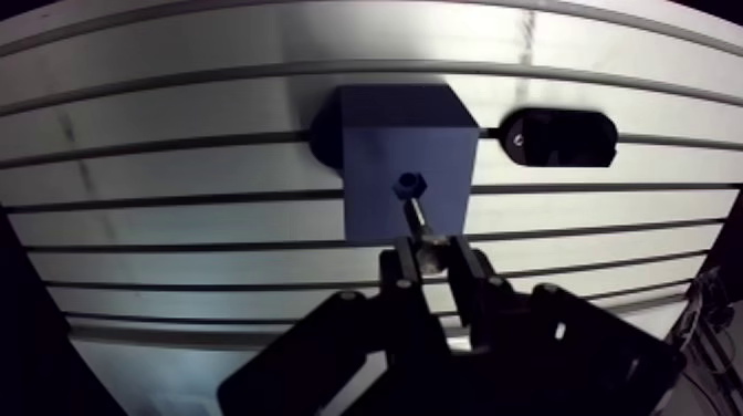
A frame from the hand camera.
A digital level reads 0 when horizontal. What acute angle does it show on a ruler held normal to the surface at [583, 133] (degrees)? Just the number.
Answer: 17
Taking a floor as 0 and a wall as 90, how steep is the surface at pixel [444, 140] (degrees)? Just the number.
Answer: 2
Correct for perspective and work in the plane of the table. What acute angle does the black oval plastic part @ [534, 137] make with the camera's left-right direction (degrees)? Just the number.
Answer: 14
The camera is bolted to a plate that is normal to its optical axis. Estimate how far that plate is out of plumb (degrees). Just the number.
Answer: 54
